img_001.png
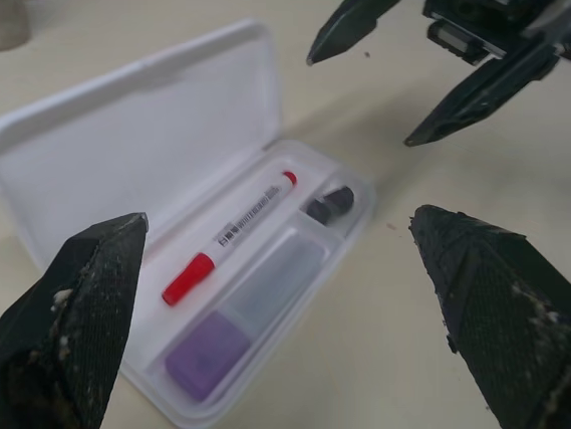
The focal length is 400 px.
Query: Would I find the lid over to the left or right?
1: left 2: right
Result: 1
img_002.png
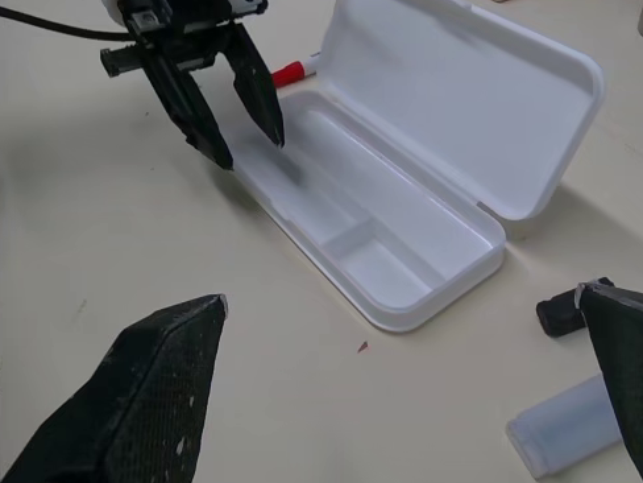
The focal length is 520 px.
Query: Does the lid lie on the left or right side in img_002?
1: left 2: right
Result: 2
